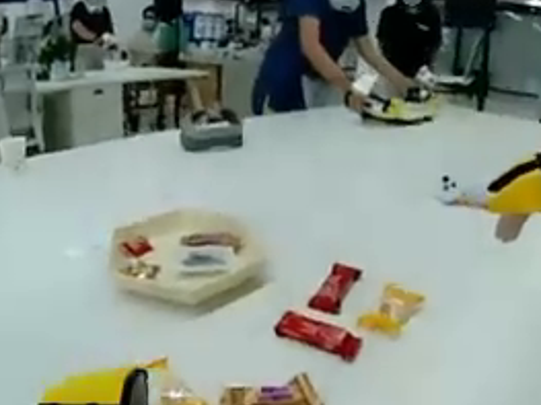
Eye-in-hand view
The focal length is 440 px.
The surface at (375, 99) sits 154.8 centimetres from the camera.
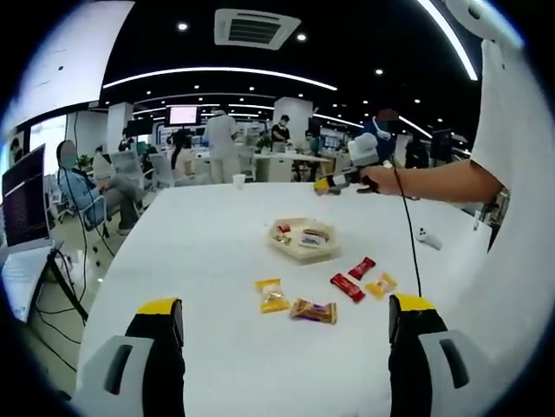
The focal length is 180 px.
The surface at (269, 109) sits 568.9 centimetres from the camera.
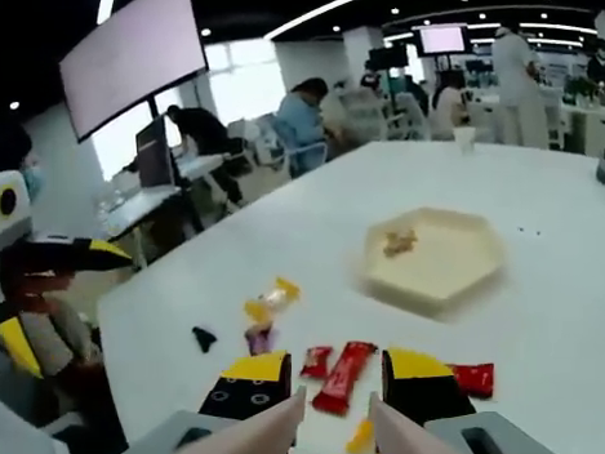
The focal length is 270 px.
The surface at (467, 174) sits 59.1 centimetres from the camera.
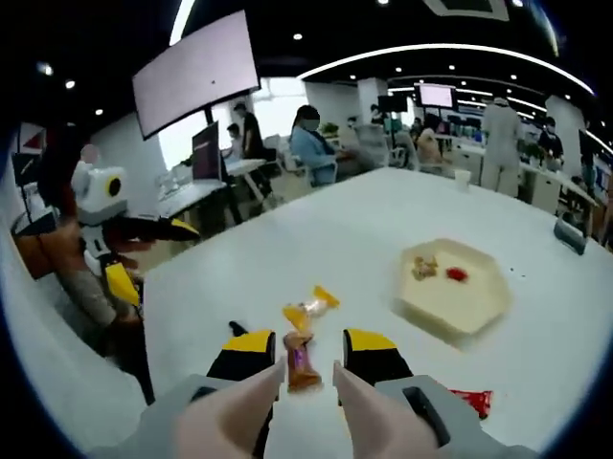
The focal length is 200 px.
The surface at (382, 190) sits 70.1 centimetres from the camera.
